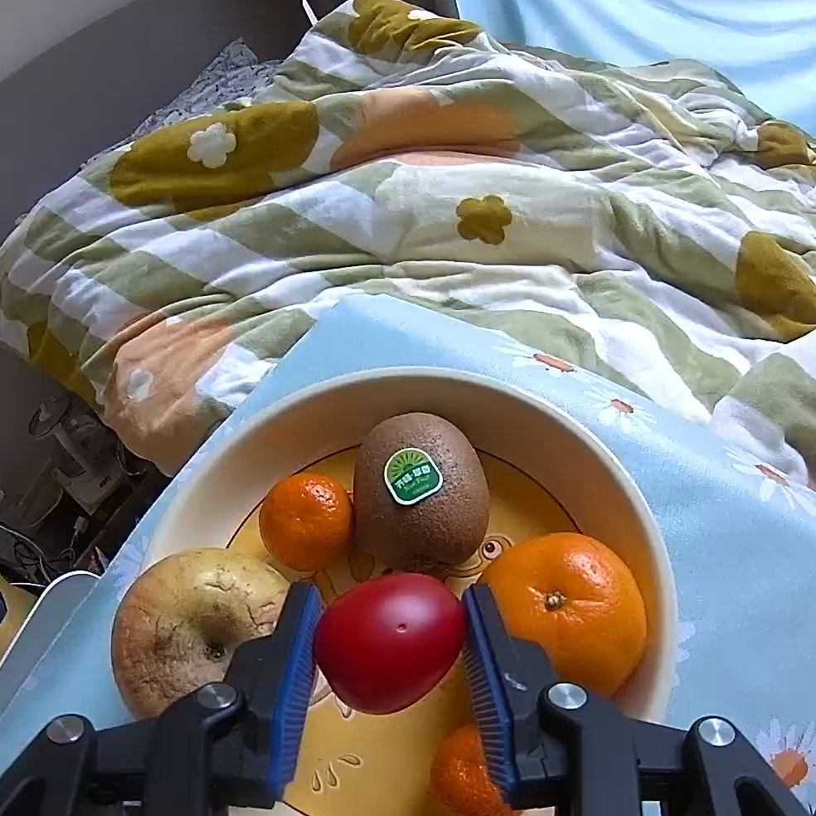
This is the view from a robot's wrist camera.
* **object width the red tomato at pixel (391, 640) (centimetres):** 3.5
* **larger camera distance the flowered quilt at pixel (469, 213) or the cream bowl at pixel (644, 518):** flowered quilt
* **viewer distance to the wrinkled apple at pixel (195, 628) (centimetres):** 14.2
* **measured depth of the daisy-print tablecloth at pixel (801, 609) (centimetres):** 15.5
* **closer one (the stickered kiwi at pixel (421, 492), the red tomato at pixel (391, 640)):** red tomato
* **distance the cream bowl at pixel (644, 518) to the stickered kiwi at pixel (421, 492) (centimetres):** 7.7
